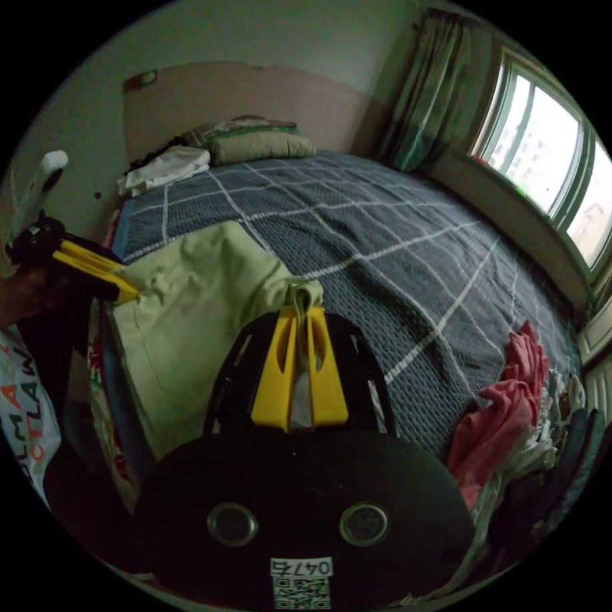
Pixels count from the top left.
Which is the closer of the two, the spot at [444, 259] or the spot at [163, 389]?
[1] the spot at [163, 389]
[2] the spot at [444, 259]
1
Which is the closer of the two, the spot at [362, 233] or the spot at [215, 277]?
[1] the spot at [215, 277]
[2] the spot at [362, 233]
1
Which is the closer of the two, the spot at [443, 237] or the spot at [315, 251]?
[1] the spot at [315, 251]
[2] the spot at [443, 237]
1
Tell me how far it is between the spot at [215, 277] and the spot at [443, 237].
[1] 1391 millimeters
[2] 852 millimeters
2
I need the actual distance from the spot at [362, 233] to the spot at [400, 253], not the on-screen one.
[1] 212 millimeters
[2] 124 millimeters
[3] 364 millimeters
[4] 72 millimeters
2
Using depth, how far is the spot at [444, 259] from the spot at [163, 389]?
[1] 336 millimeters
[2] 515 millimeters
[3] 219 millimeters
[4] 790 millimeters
4
